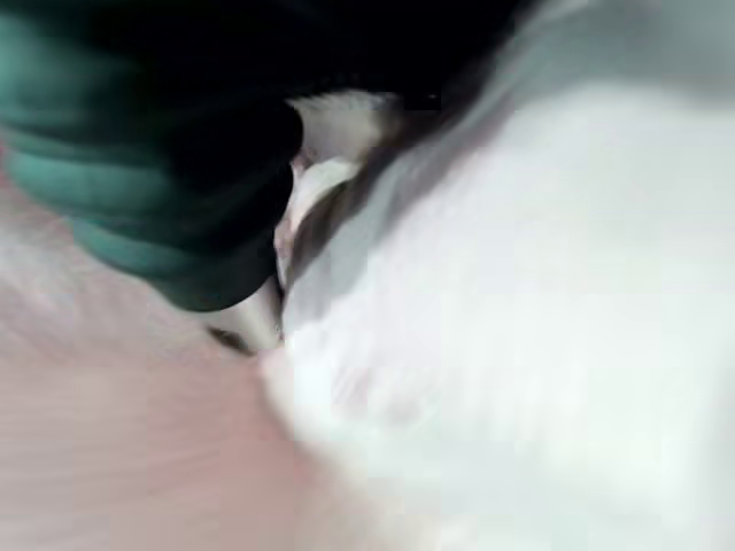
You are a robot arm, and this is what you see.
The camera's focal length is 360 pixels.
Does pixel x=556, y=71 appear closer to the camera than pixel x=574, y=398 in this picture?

no

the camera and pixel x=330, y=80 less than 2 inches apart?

no

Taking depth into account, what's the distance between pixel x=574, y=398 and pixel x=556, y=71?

2.4 inches

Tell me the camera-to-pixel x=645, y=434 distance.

1.6 inches

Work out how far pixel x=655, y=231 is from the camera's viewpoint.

2.5 inches

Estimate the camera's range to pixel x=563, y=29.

2.7 inches

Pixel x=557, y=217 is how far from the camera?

2.9 inches

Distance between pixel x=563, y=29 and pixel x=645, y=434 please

2.8 inches

